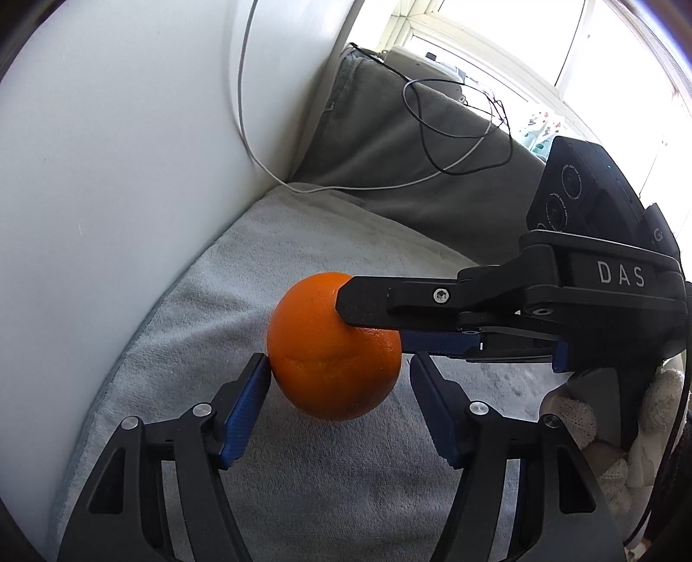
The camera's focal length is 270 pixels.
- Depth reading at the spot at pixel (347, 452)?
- 12.5 cm
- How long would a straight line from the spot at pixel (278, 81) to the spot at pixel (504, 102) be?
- 109.9 cm
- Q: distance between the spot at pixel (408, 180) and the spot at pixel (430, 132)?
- 8.0 cm
